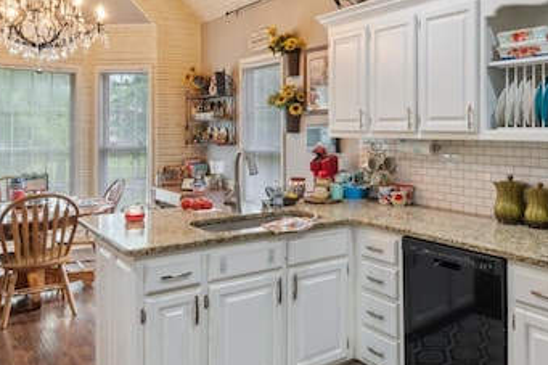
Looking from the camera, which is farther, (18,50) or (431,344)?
(18,50)

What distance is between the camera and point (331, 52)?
12.1ft

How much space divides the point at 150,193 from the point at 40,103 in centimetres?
166

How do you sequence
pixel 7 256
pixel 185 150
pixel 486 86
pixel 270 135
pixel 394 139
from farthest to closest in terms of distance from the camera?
pixel 185 150 → pixel 270 135 → pixel 7 256 → pixel 394 139 → pixel 486 86

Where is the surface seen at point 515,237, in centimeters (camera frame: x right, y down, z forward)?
(119, 27, 235)

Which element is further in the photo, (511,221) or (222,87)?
(222,87)

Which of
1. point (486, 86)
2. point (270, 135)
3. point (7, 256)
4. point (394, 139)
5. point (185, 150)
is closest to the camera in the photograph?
point (486, 86)

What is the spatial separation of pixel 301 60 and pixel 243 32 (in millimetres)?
1367

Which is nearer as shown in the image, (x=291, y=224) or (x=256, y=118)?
(x=291, y=224)

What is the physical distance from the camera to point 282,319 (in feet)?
9.43

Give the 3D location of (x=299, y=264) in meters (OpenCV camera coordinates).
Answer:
(0.16, 0.45, 2.90)

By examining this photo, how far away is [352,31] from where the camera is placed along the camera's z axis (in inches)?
135

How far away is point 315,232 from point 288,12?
8.82ft

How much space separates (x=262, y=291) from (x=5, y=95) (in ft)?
16.3

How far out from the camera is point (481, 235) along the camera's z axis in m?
2.43

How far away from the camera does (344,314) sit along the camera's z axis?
3.09 m

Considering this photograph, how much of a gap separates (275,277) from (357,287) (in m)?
0.57

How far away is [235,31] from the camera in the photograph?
586 centimetres

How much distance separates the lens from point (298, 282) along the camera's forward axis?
2901 millimetres

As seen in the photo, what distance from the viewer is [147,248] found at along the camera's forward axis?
95.4 inches

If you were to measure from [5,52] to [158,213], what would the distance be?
409 cm

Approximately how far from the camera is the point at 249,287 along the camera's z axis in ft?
9.01

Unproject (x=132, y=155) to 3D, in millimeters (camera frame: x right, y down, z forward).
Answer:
(-1742, -374, 6801)
